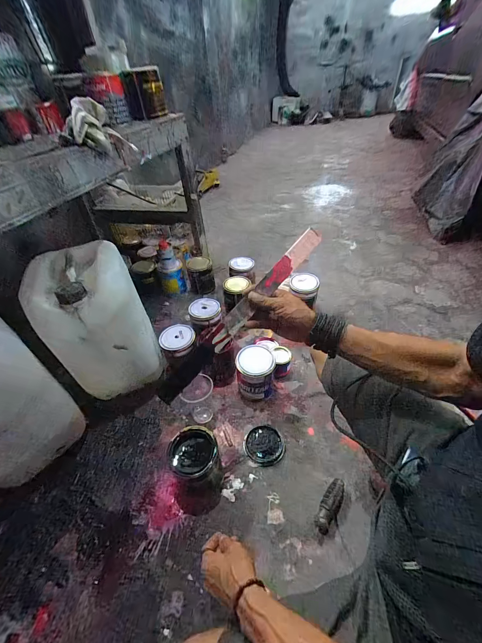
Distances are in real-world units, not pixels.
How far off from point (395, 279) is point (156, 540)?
1283mm

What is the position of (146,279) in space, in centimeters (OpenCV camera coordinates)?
(-39.1, -17.2, 113.3)

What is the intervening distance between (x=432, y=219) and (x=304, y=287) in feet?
3.54

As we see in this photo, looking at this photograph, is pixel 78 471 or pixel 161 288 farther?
pixel 161 288

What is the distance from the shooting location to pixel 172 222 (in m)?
1.42

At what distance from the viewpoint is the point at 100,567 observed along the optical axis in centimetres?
55.0

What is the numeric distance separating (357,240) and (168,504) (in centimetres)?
146.7

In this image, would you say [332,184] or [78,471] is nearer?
[78,471]

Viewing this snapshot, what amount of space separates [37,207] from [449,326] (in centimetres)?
130.0

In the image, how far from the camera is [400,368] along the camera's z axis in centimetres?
43.3

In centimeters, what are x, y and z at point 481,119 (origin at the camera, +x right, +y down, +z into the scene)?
(124.2, -104.4, 142.1)

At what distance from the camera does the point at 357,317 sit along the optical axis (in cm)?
107.7

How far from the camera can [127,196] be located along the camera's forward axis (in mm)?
1405

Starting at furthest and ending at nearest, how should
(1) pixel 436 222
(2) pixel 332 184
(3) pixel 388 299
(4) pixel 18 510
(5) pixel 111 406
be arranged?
(2) pixel 332 184 > (1) pixel 436 222 > (3) pixel 388 299 > (5) pixel 111 406 > (4) pixel 18 510

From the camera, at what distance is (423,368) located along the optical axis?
41.7 cm

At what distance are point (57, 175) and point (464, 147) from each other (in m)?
1.92

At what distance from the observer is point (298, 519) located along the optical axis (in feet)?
1.94

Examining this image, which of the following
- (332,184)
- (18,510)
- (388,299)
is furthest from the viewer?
(332,184)

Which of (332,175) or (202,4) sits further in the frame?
(332,175)

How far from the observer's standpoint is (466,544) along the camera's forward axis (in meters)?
0.23

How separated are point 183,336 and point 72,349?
0.949 ft

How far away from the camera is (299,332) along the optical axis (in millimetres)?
495

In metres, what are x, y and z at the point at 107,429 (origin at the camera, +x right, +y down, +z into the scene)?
(-0.375, 0.304, 0.761)
